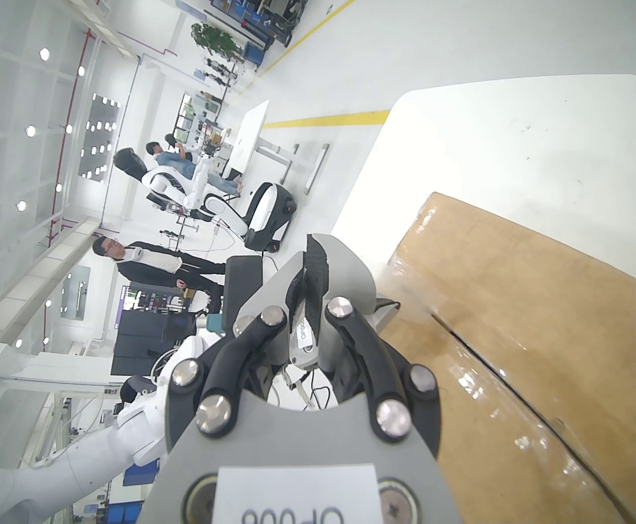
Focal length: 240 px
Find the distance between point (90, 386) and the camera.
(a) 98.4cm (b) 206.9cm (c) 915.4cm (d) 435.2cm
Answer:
(d)
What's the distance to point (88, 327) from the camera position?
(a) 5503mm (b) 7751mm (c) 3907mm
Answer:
(a)
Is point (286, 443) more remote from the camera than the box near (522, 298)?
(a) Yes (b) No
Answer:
(b)
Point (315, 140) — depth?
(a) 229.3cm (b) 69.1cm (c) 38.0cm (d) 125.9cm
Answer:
(a)
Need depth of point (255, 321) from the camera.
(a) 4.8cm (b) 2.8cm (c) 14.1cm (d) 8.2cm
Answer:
(d)
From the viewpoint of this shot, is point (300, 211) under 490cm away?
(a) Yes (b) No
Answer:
(a)
